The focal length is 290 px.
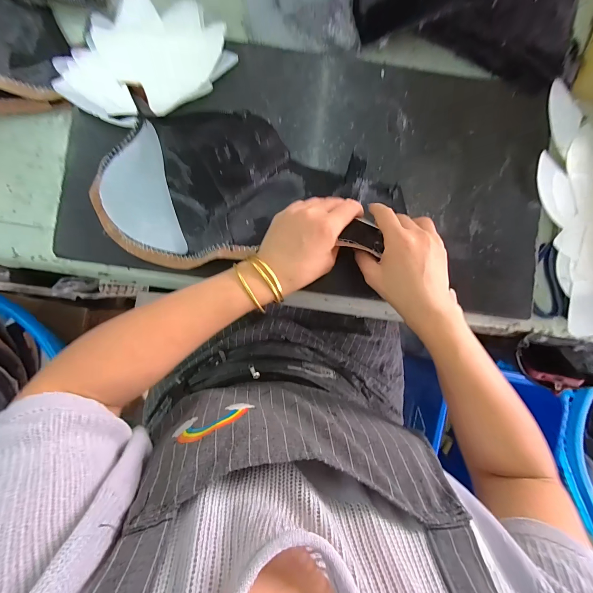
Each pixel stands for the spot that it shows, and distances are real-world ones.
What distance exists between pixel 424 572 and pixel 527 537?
0.387ft

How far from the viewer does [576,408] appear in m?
0.693

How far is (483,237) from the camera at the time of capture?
36.9cm

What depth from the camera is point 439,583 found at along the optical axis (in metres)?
0.160

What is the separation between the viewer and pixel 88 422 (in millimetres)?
205

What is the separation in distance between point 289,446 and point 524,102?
19.41 inches

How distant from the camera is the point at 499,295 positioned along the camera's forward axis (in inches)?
14.46

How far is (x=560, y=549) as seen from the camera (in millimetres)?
208

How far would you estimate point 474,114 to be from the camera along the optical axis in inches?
14.58

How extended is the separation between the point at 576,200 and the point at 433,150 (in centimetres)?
20.2

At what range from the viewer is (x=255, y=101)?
364 millimetres

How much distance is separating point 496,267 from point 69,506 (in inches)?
17.97

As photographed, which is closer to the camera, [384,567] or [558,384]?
[384,567]

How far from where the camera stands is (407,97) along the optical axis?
37.1cm

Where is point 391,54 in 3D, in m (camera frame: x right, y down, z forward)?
(0.128, -0.326, 0.396)

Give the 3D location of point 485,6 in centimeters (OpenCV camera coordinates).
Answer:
(22.2, -34.0, 34.5)

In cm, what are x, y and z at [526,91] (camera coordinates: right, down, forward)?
(30.2, -26.9, 38.5)

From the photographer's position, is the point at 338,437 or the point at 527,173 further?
the point at 527,173

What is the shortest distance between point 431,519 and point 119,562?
6.97 inches

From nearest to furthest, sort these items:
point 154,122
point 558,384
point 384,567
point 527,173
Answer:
point 384,567
point 154,122
point 527,173
point 558,384

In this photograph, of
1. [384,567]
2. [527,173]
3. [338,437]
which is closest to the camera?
[384,567]

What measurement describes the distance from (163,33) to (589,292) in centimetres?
63.1

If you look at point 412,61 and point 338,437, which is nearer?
point 338,437
